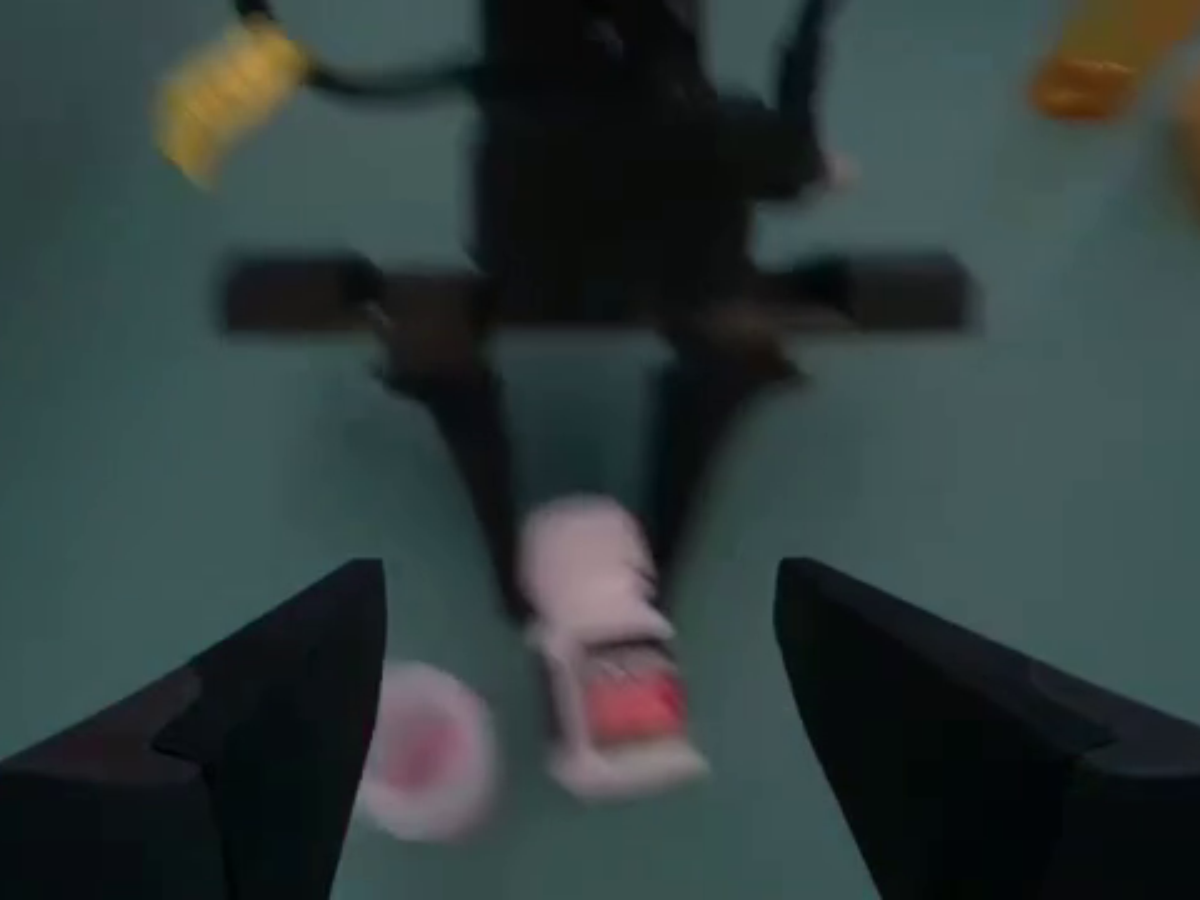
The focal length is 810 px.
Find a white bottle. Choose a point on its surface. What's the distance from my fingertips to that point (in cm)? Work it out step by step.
Where the fingertips would meet: pixel (585, 598), depth ≈ 11.0 cm
White bottle: pixel (598, 636), depth ≈ 20.3 cm
Ahead = object depth - fingertip depth = 20.3 - 11.0 = 9.3 cm
Right of the fingertips ≈ 1.2 cm
Down from the fingertips ≈ 2.6 cm
Total distance = sqrt(ahead^2 + right^2 + down^2) = sqrt(9.3^2 + 1.2^2 + 2.6^2) = 9.7 cm
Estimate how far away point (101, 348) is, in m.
0.283
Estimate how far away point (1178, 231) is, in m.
0.303
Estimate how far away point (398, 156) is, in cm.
32.3
